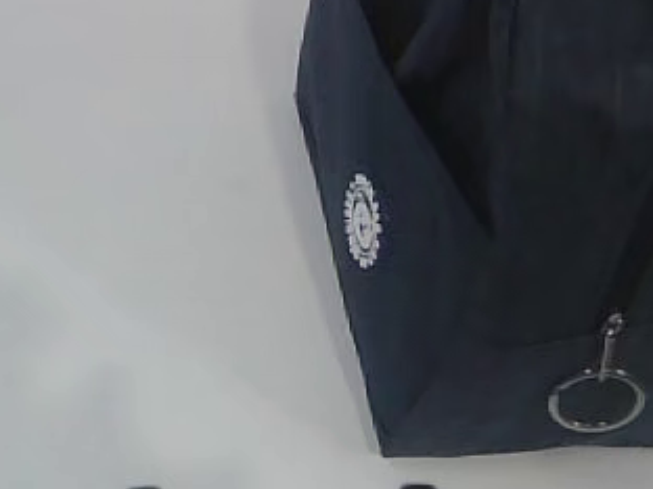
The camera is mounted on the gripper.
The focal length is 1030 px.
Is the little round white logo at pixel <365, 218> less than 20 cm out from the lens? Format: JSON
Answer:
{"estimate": false}
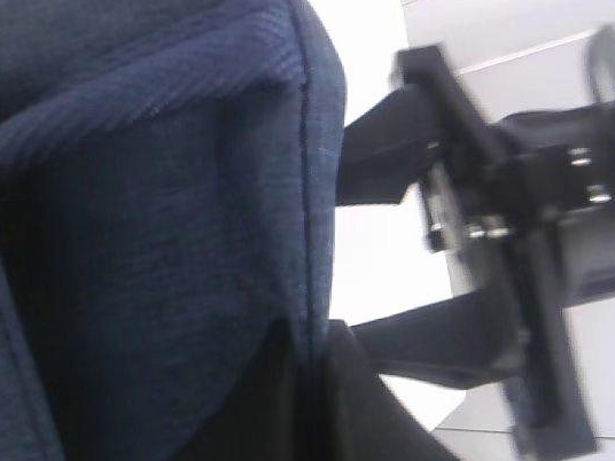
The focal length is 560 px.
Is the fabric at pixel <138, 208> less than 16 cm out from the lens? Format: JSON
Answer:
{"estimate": true}
